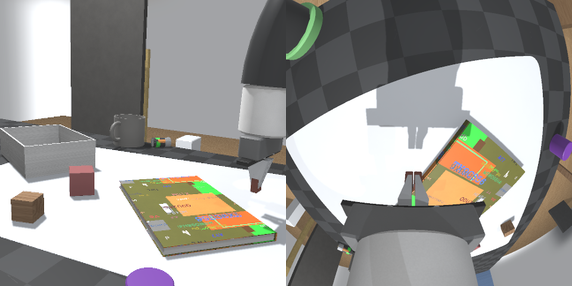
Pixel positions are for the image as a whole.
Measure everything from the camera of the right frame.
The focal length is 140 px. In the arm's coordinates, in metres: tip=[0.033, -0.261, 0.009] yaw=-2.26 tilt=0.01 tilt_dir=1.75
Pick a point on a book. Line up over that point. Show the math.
Book: pixel (470, 171)
Going straight down, the gripper lands at: (413, 159)
Error right in the image ≈ 0.077 m
Error up in the image ≈ -0.012 m
Image right, in the arm's axes = (cos(yaw), sin(yaw)) = (cos(-2.26), sin(-2.26)) = (-0.636, -0.772)
Image up, in the arm's axes = (-sin(yaw), cos(yaw)) = (0.772, -0.636)
Move = error right × image right + error up × image up = 0.077 × (-0.636, -0.772) + (-0.012) × (0.772, -0.636) = (-0.058, -0.052) m
Target = tip + move = (0.033, -0.261) + (-0.058, -0.052) = (-0.025, -0.313) m
Length of the move = √((-0.058)² + (-0.052)²) = 0.078 m
Already lined up (within 0.02 m)? 0.078 ≥ 0.02, so no
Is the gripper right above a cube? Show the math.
Cube: pixel (508, 228)
Going straight down, the gripper lands at: (413, 159)
Error right in the image ≈ 0.238 m
Error up in the image ≈ -0.198 m
Image right, in the arm's axes = (cos(yaw), sin(yaw)) = (cos(-2.26), sin(-2.26)) = (-0.636, -0.772)
Image up, in the arm's axes = (-sin(yaw), cos(yaw)) = (0.772, -0.636)
Move = error right × image right + error up × image up = 0.238 × (-0.636, -0.772) + (-0.198) × (0.772, -0.636) = (-0.304, -0.058) m
Target = tip + move = (0.033, -0.261) + (-0.304, -0.058) = (-0.271, -0.319) m
Length of the move = √((-0.304)² + (-0.058)²) = 0.309 m
Lined up (within 0.02 m)? 0.309 ≥ 0.02, so no
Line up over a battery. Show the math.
Battery: pixel (345, 249)
Going straight down, the gripper lands at: (413, 159)
Error right in the image ≈ -0.216 m
Error up in the image ≈ -0.342 m
Image right, in the arm's axes = (cos(yaw), sin(yaw)) = (cos(-2.26), sin(-2.26)) = (-0.636, -0.772)
Image up, in the arm's axes = (-sin(yaw), cos(yaw)) = (0.772, -0.636)
Move = error right × image right + error up × image up = -0.216 × (-0.636, -0.772) + (-0.342) × (0.772, -0.636) = (-0.127, 0.384) m
Target = tip + move = (0.033, -0.261) + (-0.127, 0.384) = (-0.094, 0.123) m
Length of the move = √((-0.127)² + 0.384²) = 0.404 m
Already lined up (within 0.02 m)? 0.404 ≥ 0.02, so no
